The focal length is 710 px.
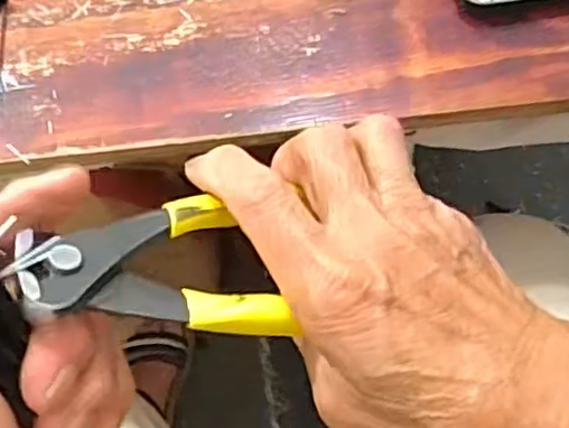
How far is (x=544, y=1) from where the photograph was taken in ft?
1.35

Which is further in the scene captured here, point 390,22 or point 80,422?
point 390,22

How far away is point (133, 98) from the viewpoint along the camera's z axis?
405mm

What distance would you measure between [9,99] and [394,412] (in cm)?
29.7

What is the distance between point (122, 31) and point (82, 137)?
7.3 cm

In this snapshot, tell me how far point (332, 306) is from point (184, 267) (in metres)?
0.06

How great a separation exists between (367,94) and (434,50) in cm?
4.9

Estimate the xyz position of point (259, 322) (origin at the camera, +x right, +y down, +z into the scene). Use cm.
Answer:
(-0.8, 3.5, 23.3)

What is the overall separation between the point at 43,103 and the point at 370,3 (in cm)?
19.9

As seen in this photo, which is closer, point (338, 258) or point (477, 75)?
point (338, 258)

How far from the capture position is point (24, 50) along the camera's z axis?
1.392 ft

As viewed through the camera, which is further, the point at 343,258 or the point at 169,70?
the point at 169,70

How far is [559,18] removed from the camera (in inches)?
15.97

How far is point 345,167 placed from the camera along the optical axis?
246mm

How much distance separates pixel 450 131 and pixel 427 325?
26.6cm

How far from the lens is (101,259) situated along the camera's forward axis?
0.23 metres

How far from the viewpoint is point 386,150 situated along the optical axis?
256 mm

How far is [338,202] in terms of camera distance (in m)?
0.24

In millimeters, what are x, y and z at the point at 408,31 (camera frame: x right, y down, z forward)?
(73, -107, 410)

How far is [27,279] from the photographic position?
21.4cm

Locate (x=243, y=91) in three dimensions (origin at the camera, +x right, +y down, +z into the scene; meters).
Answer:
(-0.023, -0.070, 0.402)
